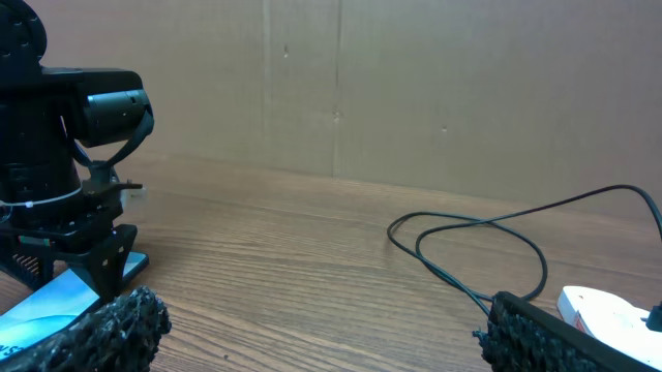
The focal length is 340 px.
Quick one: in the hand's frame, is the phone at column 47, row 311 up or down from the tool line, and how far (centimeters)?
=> 16.3 down
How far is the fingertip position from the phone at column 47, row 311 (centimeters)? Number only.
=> 34.3
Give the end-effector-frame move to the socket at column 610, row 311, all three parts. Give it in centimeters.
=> 26.2 right, 16.6 down, 16.3 forward
